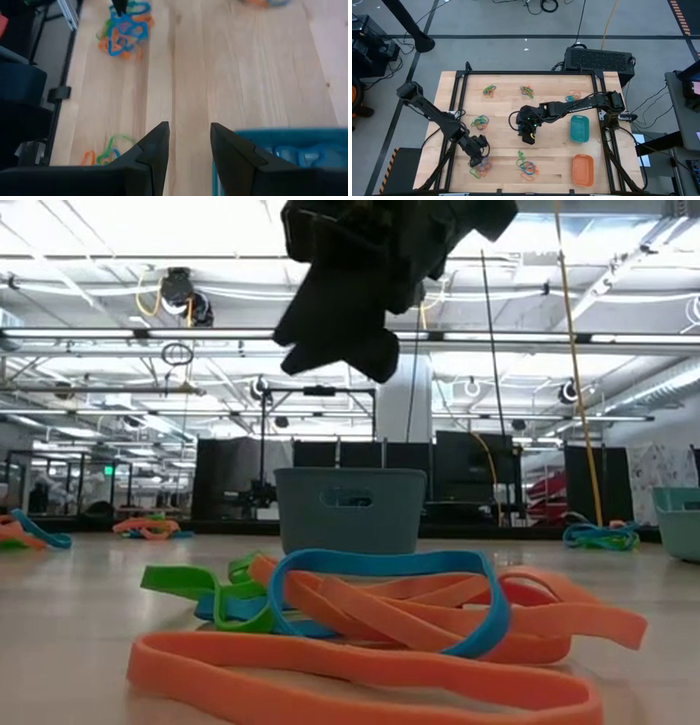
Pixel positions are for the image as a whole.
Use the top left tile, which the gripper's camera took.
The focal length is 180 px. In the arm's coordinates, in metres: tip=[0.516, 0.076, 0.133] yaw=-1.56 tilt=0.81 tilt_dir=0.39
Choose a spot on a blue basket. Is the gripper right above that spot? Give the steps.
Blue basket: at (282, 149)
Spot straight below the gripper: (219, 149)
Offset right in the image ≈ 0.069 m
Offset up in the image ≈ -0.003 m
Image right, in the arm's axes = (cos(yaw), sin(yaw)) = (cos(-1.56), sin(-1.56)) = (0.011, -1.000)
Image up, in the arm's axes = (-sin(yaw), cos(yaw)) = (1.000, 0.011)
Move = offset right * image right + offset up * image up = 0.069 * (0.011, -1.000) + (-0.003) * (1.000, 0.011) = (-0.002, -0.069) m
New position = tip + move = (0.516, 0.076) + (-0.002, -0.069) = (0.514, 0.007) m
Distance to move = sqrt((-0.002)^2 + (-0.069)^2) = 0.069 m
Lined up (within 0.02 m)? 0.069 >= 0.02, so no
